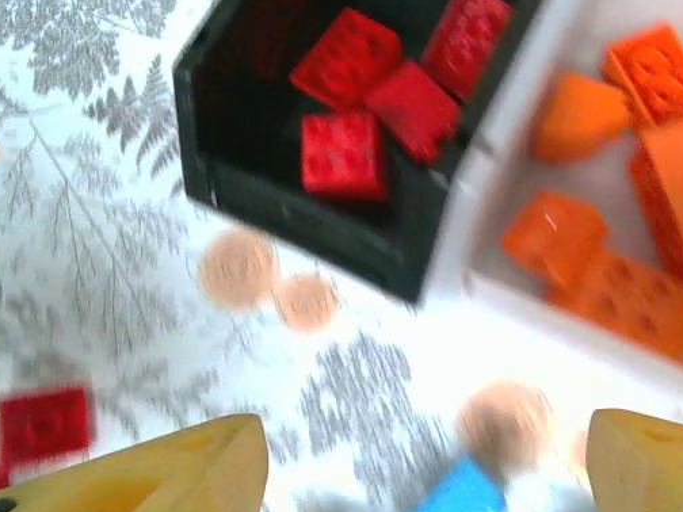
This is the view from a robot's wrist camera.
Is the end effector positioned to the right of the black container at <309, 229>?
yes
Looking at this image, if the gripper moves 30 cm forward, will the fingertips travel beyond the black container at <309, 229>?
yes
